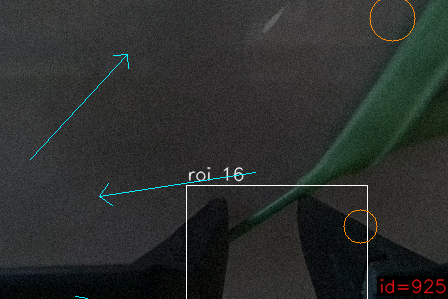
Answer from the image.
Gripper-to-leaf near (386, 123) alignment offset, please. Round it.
right: 4 cm; up: 3 cm
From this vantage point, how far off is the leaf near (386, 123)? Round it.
9 cm
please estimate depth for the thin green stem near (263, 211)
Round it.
11 cm
